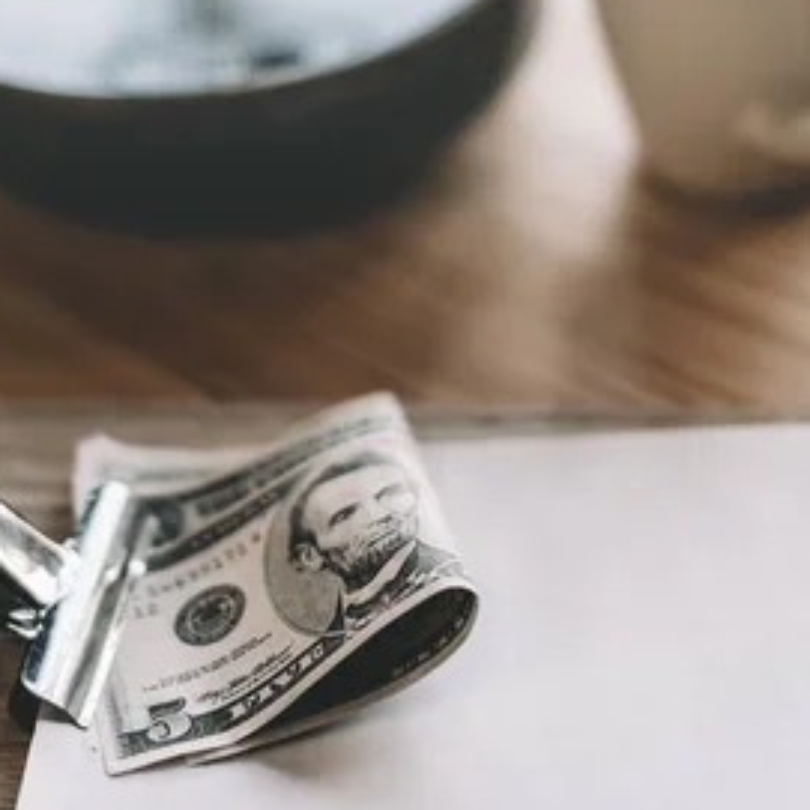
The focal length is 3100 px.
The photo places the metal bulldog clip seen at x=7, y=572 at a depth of 55 centimeters.
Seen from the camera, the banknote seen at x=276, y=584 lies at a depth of 56 centimeters.
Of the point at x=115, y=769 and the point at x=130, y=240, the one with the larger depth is the point at x=130, y=240.
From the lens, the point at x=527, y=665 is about 55 centimeters away.
